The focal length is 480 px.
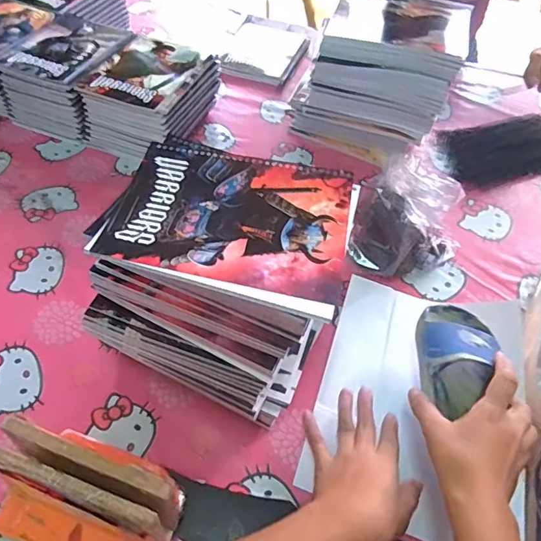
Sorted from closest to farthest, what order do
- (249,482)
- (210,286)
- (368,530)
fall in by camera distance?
(210,286) < (368,530) < (249,482)

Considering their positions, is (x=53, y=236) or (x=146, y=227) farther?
(x=53, y=236)

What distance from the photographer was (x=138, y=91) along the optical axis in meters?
0.71

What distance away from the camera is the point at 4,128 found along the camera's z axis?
821 millimetres

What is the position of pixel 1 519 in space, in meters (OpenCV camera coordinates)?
(-0.255, 0.234, 0.455)

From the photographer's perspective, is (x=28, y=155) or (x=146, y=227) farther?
(x=28, y=155)

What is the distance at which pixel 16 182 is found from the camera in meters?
0.73

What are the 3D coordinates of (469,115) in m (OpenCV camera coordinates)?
(0.393, -0.309, 0.963)

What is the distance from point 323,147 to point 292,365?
45.7 centimetres

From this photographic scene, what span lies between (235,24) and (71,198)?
655 millimetres

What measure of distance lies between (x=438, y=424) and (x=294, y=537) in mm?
167

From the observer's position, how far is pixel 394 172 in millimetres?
622

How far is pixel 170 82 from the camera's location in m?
0.74

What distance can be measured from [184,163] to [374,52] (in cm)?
40.3

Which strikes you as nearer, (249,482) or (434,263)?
(249,482)

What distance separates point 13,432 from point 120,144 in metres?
0.52

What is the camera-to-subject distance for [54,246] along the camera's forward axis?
0.67m

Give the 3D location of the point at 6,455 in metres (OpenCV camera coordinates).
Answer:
(-0.216, 0.151, 0.390)

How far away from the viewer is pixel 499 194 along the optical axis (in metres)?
0.81

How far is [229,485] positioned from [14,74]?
2.372 ft

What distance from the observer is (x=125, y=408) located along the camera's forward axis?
0.53 metres

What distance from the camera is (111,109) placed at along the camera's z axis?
743 mm

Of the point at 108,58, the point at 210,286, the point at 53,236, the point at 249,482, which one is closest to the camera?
the point at 210,286
